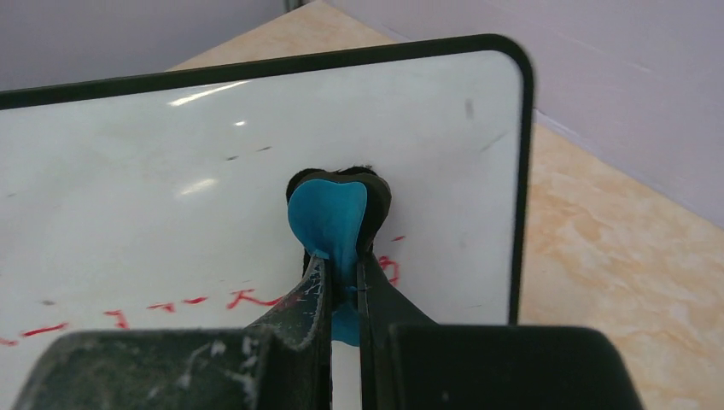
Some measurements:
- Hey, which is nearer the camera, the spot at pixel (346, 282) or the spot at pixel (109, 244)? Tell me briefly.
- The spot at pixel (346, 282) is the nearer one.
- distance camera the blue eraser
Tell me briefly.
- Close to 0.127 metres.
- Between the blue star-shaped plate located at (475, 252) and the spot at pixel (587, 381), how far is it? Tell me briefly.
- I can't answer that: there isn't a blue star-shaped plate in the photo.
